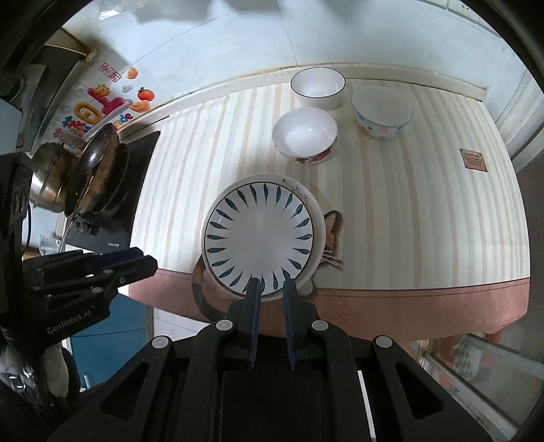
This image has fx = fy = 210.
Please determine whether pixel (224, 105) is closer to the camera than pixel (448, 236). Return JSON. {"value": false}
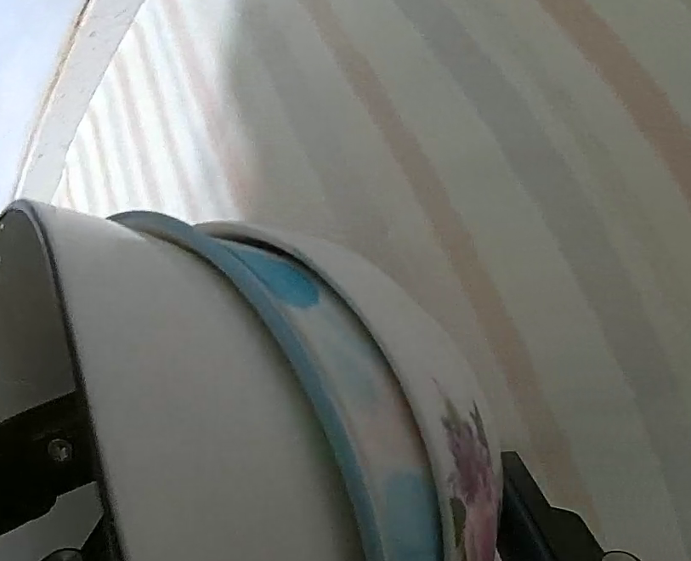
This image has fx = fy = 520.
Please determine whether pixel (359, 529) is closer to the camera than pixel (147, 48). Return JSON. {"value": true}
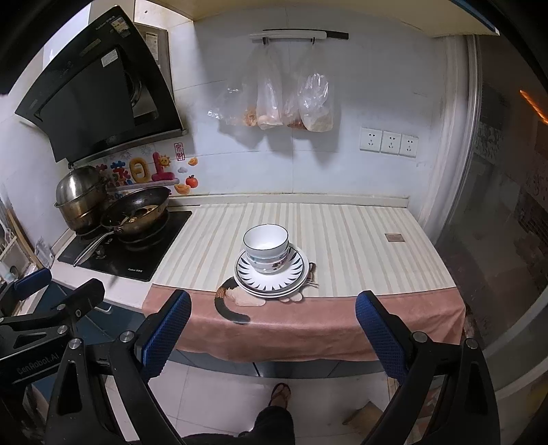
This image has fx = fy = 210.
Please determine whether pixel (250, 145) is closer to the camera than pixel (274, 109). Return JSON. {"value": false}
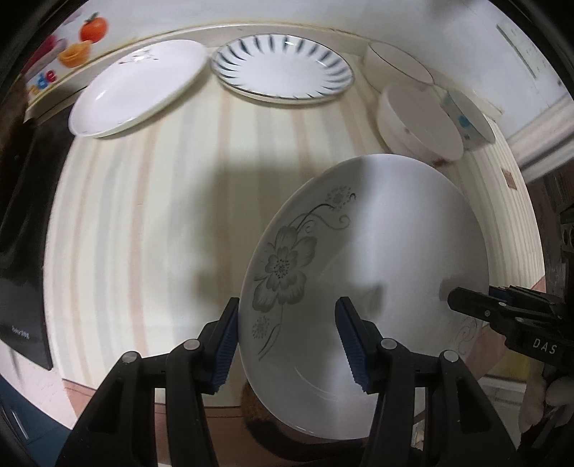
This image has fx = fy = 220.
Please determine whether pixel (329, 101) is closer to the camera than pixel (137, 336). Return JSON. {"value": false}
